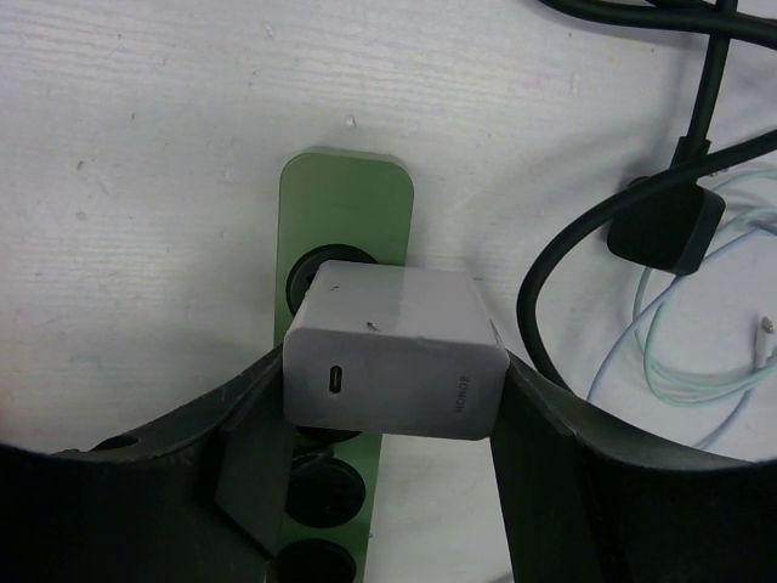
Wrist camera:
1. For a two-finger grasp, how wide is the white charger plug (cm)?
5.4 cm
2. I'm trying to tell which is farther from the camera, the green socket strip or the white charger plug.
the green socket strip
